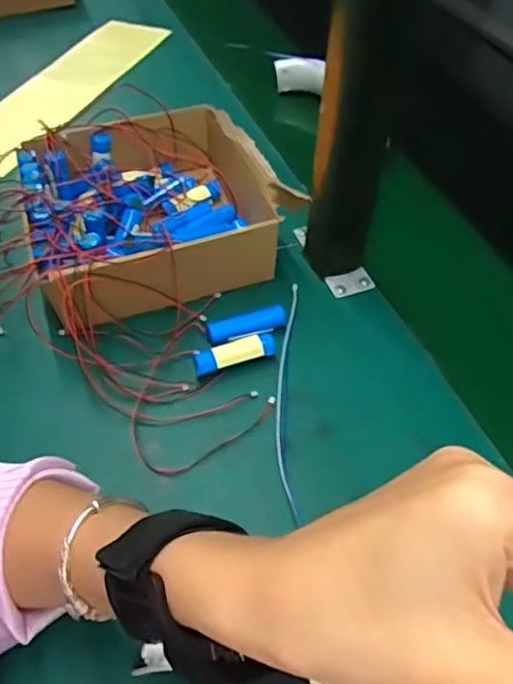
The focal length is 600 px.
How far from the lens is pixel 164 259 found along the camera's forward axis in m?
0.488

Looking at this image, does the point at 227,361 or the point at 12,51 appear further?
the point at 12,51

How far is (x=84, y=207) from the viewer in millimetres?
517

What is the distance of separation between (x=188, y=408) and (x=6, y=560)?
0.199 m

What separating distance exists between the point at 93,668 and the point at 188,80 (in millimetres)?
693

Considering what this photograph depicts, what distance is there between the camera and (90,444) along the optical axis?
1.530 feet

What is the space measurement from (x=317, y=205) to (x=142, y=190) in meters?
0.178

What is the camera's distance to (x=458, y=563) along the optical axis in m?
0.164

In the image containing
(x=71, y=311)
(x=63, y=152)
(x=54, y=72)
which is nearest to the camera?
(x=71, y=311)

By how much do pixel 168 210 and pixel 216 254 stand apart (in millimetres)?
121

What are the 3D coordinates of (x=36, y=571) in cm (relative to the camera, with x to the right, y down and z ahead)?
(-11.3, 11.7, 30.2)

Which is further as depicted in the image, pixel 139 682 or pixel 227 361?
pixel 227 361

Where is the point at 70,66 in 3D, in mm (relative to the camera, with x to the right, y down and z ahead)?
(-258, -379, 815)

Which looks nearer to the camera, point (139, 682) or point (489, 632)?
point (489, 632)

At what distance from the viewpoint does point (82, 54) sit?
0.827 m

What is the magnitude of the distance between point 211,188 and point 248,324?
0.618ft

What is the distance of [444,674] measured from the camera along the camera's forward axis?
163mm

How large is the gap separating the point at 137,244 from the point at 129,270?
3.7 cm

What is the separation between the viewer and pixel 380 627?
167 millimetres

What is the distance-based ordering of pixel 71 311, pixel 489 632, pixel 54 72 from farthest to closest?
pixel 54 72, pixel 71 311, pixel 489 632

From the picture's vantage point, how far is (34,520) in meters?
0.292

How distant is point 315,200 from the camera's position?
0.525 meters

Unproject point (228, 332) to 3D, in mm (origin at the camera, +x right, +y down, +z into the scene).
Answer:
(-24, -8, 505)
